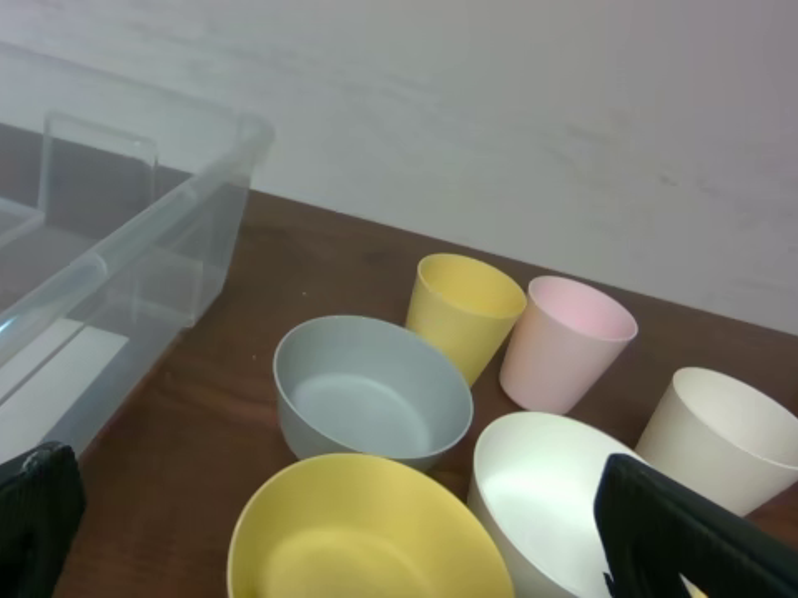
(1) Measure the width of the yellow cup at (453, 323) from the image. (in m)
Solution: about 0.068m
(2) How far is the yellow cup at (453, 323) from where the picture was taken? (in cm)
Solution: about 34.4cm
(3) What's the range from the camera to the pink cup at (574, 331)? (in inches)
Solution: about 13.5in
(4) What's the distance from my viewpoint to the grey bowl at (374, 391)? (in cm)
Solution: about 37.0cm
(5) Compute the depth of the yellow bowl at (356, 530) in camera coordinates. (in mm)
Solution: about 272mm
